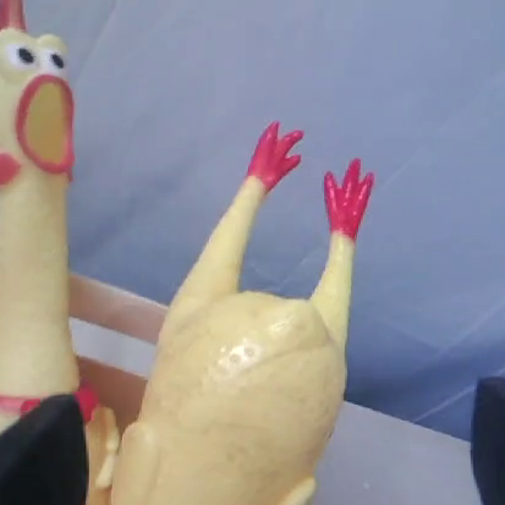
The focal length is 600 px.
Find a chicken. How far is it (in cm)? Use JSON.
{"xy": [221, 449], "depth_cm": 22.9}
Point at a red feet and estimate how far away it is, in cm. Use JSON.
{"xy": [265, 155], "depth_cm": 32.6}
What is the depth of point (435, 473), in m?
0.604
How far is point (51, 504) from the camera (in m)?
0.103
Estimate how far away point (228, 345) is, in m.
0.239
